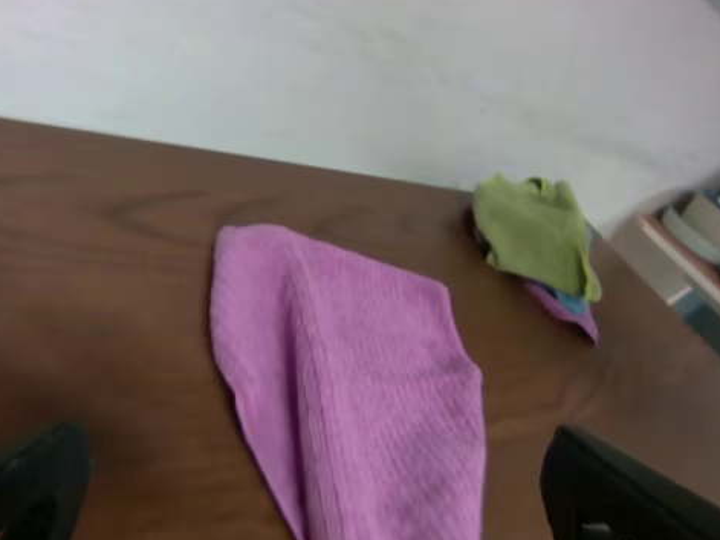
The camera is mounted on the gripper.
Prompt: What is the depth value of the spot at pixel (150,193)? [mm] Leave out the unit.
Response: 397

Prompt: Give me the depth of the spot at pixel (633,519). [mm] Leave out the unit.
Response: 73

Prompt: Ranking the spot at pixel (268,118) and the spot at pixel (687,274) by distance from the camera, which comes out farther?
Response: spot at pixel (687,274)

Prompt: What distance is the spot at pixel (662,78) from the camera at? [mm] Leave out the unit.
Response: 851

